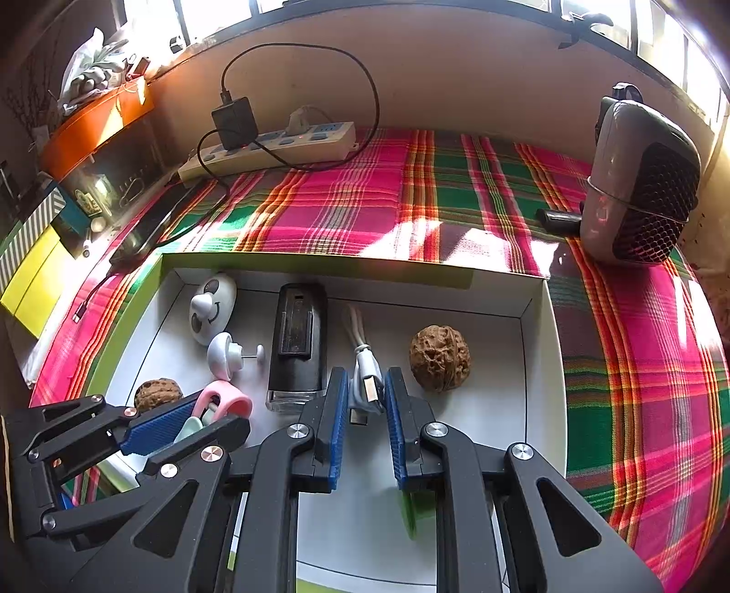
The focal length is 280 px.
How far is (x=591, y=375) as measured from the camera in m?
0.117

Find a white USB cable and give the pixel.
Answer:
(365, 365)

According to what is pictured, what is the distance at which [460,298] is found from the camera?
0.457 feet

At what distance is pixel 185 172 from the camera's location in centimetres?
30.9

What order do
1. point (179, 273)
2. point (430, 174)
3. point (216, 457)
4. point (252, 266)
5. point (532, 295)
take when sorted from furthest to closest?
1. point (430, 174)
2. point (179, 273)
3. point (252, 266)
4. point (532, 295)
5. point (216, 457)

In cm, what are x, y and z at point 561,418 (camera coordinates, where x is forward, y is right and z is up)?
(8.0, 7.4, -4.2)

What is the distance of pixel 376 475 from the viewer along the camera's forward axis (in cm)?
10.7

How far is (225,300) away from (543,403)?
0.168 meters

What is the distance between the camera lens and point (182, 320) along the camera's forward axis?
16.7cm

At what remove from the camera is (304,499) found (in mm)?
102

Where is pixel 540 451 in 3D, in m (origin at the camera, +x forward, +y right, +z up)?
(0.089, 0.074, -0.061)

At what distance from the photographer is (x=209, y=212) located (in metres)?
0.249

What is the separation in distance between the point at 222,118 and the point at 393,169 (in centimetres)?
23.0

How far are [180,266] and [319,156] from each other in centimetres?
19.2

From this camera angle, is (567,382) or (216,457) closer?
(216,457)

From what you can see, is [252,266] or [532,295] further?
[252,266]

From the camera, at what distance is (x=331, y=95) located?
313 millimetres

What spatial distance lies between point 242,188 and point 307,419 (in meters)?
0.281
